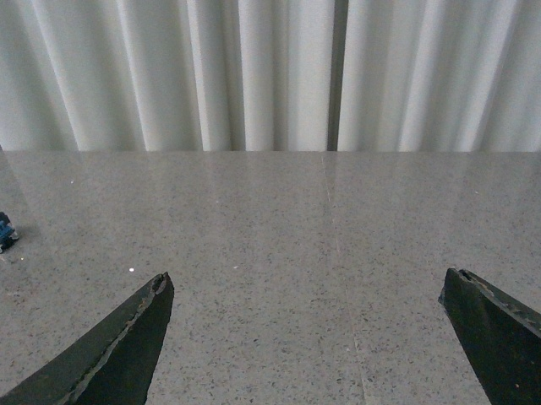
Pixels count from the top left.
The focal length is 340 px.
(1) How far does point x=249, y=251 lie from the point of view of this shot?
[1] 101 mm [2] 371 mm [3] 193 mm [4] 713 mm
Solution: [2] 371 mm
(2) How far does point x=150, y=386 lie from the point of view of this shot?
[1] 345 mm [2] 500 mm [3] 724 mm [4] 239 mm
Solution: [4] 239 mm
(3) How far does point x=136, y=139 lie from the point of view of this shot?
[1] 160 mm [2] 259 mm [3] 675 mm [4] 418 mm
Solution: [3] 675 mm
(4) How far does point x=304, y=45 lie from the point of view of this shot?
[1] 390 mm [2] 551 mm
Solution: [2] 551 mm
(5) How far does point x=147, y=315 lie from the point of view of this shot?
[1] 156 mm [2] 82 mm
Solution: [2] 82 mm
(6) How far does point x=237, y=86 lie from the point of view of this shot?
[1] 237 mm [2] 378 mm [3] 148 mm [4] 604 mm
Solution: [4] 604 mm
(7) Depth estimate for point x=161, y=217, please.
[1] 217 mm [2] 434 mm
Solution: [2] 434 mm
